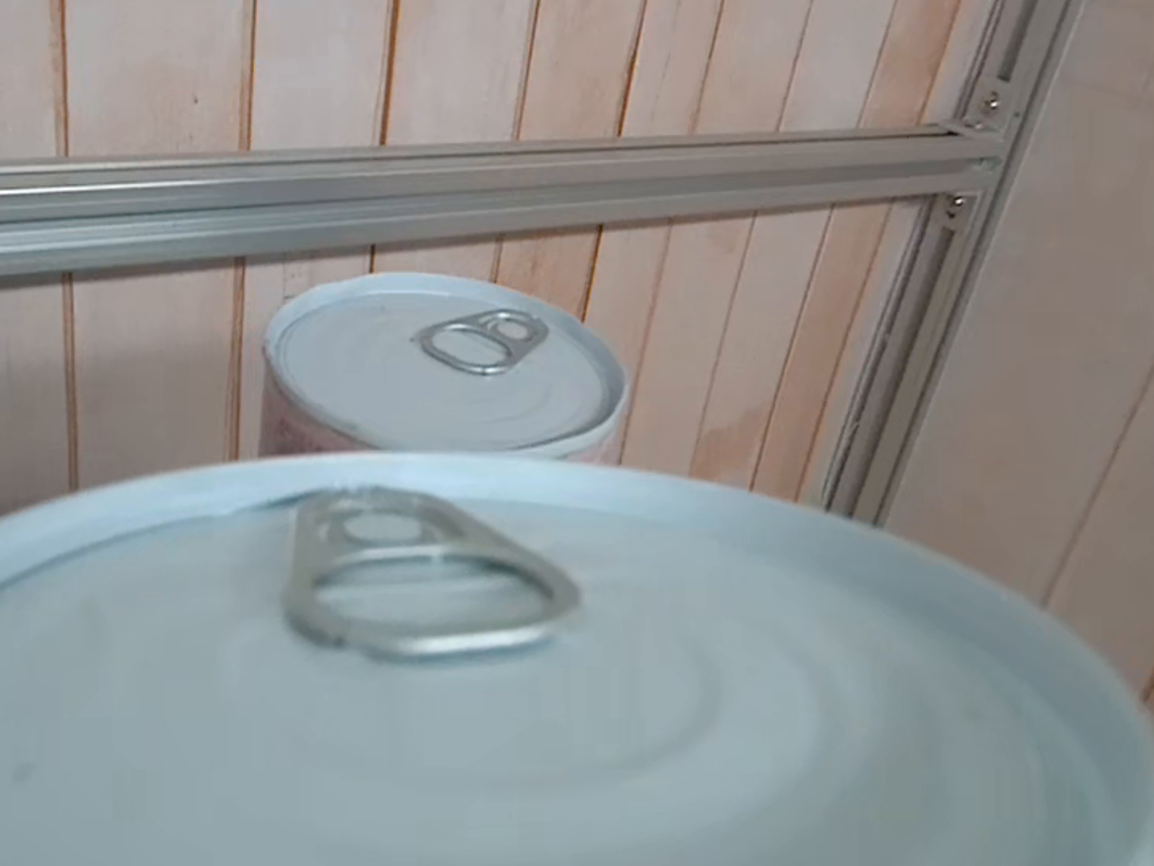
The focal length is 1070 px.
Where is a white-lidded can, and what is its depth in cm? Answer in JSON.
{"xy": [409, 360], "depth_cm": 22.1}
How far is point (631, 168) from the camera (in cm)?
50.4
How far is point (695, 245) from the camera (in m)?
0.61
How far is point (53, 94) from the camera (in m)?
0.40
